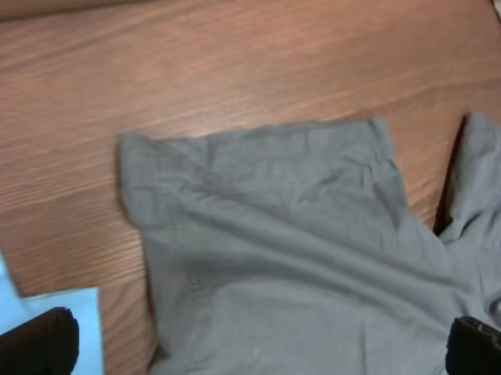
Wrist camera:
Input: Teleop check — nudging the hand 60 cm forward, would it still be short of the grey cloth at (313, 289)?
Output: no
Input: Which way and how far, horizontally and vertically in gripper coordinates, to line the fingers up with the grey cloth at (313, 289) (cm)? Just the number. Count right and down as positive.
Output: [+4.8, +18.3]
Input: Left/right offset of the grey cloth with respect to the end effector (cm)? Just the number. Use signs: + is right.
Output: +4.8
